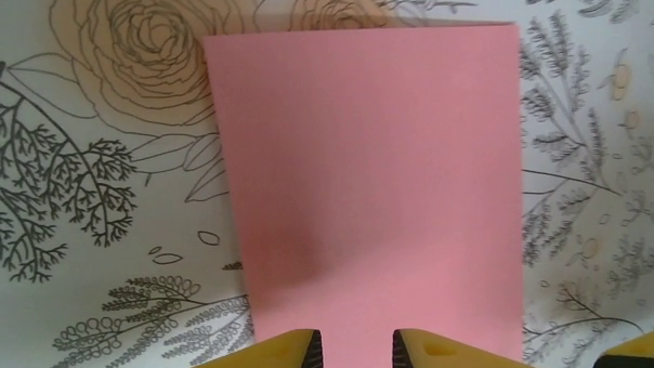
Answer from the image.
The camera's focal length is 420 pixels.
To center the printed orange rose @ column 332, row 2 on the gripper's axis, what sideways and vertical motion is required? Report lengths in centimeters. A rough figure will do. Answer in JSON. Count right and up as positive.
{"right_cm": -1, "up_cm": 7}
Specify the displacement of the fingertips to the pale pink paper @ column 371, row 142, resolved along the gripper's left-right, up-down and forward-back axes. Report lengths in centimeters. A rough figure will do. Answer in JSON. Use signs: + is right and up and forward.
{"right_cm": 0, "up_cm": 3, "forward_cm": 4}
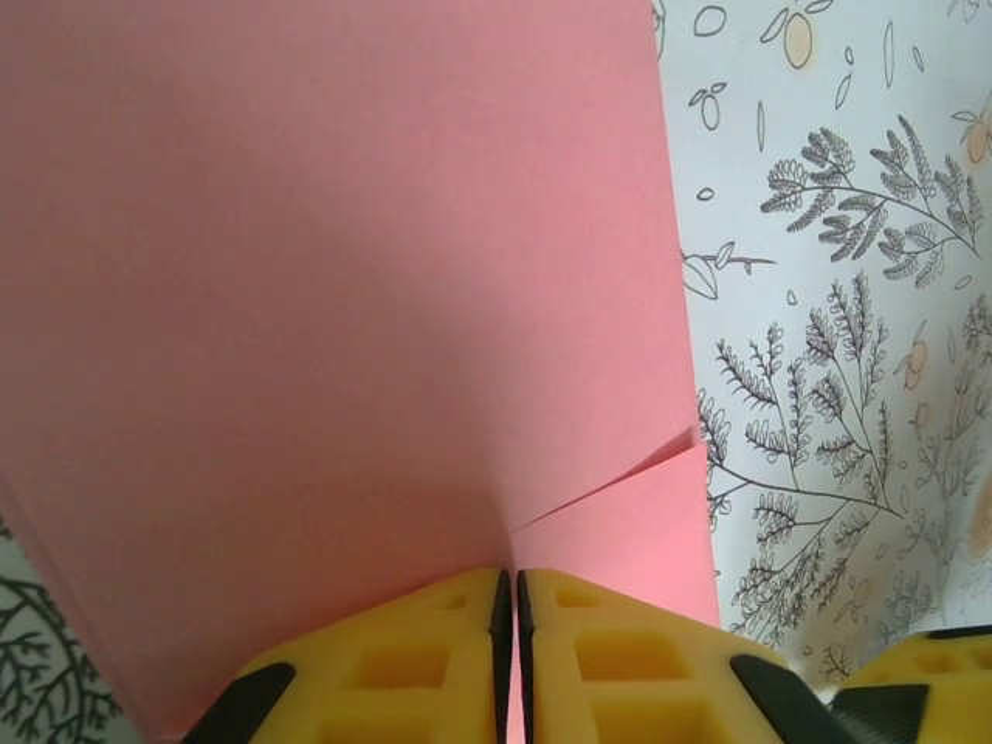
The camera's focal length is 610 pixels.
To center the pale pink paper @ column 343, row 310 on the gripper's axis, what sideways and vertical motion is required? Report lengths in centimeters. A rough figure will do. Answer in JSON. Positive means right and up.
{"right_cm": -2, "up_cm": 5}
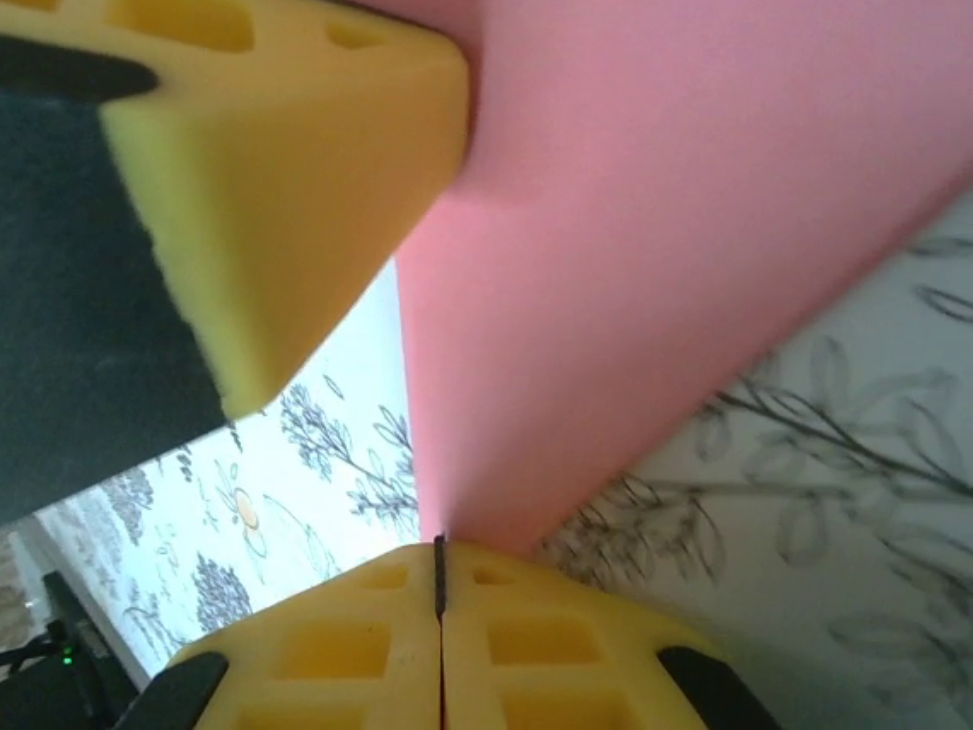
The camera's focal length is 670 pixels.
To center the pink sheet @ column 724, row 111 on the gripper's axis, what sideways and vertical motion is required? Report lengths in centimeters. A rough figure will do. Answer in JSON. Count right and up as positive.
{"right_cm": 2, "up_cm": 6}
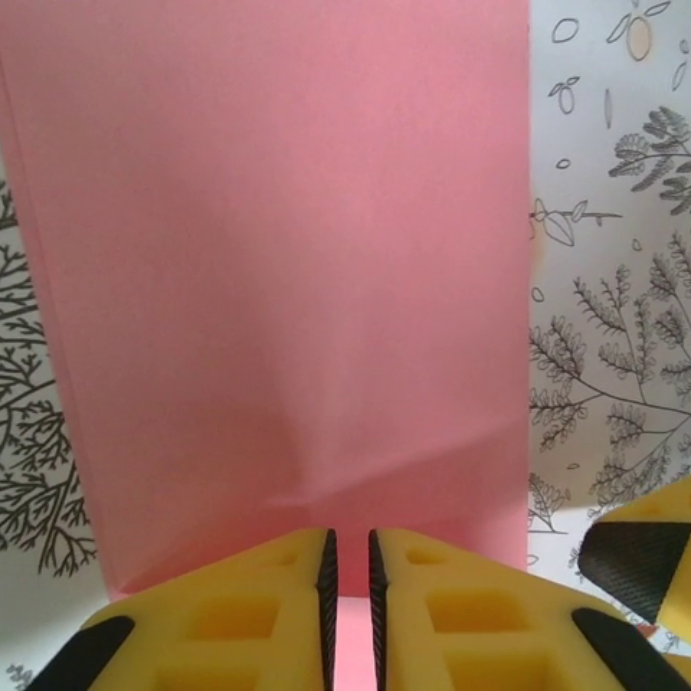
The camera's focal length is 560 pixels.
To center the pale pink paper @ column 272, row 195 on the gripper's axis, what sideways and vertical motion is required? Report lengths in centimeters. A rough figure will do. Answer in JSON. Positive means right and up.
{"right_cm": -1, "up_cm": 5}
